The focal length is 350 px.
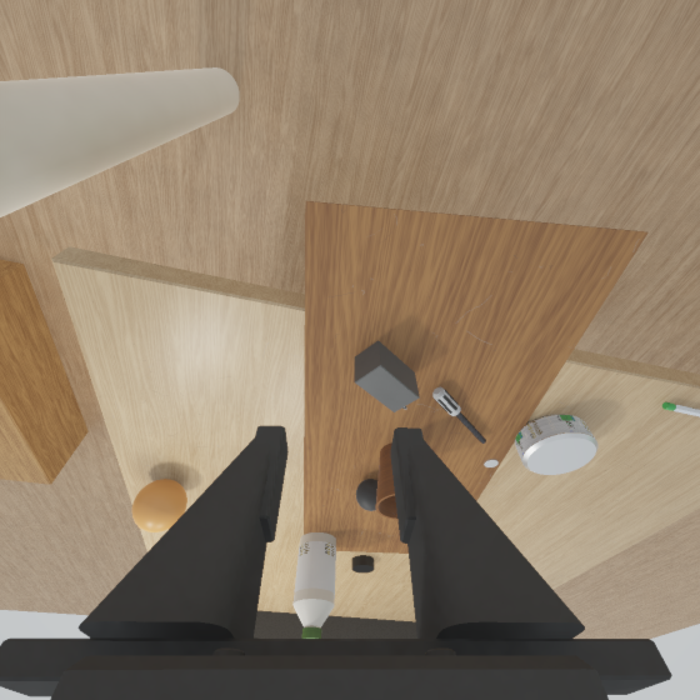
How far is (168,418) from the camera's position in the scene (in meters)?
0.432

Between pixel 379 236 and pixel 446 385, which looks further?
pixel 446 385

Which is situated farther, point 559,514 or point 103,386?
point 559,514

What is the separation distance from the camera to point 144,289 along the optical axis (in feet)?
1.040

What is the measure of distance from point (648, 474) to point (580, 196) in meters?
0.797

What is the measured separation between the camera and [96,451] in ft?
5.790

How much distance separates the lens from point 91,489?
1998mm

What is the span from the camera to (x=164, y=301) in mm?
325

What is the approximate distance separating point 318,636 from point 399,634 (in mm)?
589

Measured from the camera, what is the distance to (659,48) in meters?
0.779

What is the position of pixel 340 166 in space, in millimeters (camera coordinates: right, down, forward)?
(-25, -486, 933)

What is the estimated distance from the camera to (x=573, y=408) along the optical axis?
0.418m

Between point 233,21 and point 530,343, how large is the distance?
0.913 m

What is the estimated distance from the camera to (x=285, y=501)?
564 mm

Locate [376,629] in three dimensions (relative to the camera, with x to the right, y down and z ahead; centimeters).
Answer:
(7.4, 77.0, 96.9)

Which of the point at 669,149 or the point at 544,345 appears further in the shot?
the point at 669,149

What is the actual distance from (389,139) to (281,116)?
0.891 ft

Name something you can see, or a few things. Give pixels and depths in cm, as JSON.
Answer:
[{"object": "block", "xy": [385, 376], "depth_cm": 33.1}, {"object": "ball", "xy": [368, 494], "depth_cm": 48.5}, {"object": "can", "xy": [555, 444], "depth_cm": 40.3}, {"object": "screwdriver", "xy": [454, 410], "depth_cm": 39.7}, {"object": "coin", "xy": [490, 463], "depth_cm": 48.6}, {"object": "cap", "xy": [363, 564], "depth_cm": 68.6}]
